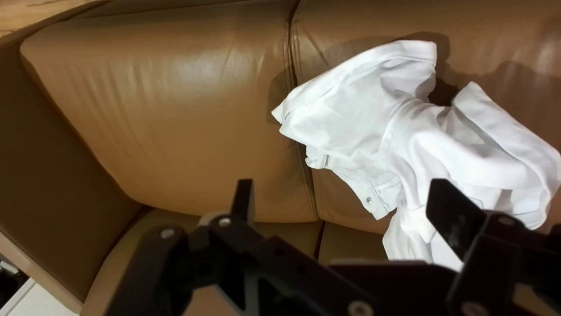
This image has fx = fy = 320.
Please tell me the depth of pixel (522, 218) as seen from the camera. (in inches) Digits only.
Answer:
12.5
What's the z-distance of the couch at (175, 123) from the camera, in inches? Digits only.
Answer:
25.0
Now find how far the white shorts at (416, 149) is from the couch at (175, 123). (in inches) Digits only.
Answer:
18.5
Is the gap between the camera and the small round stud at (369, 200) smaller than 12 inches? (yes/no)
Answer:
No
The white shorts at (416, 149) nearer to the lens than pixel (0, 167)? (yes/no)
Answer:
Yes
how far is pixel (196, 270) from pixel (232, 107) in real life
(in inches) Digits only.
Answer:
19.2
